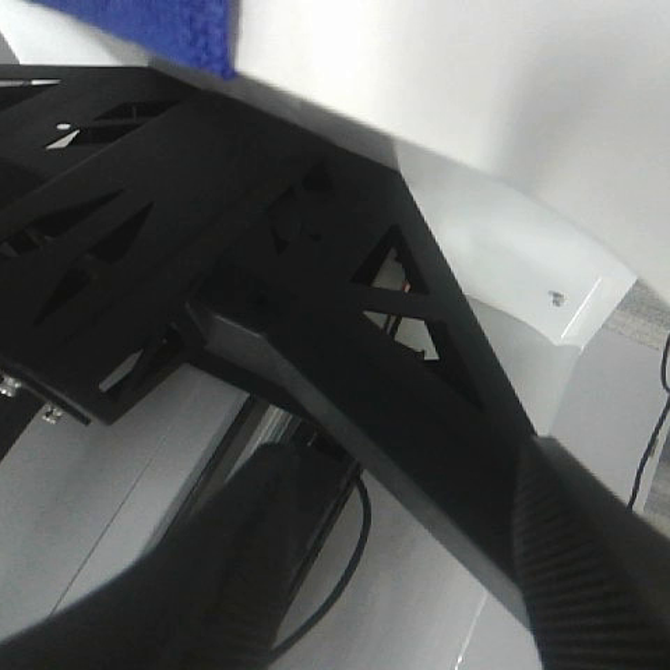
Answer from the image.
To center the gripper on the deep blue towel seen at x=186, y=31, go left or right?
left
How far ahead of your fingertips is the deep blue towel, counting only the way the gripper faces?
around 0.6 cm
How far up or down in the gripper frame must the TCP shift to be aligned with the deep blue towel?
up 7.4 cm
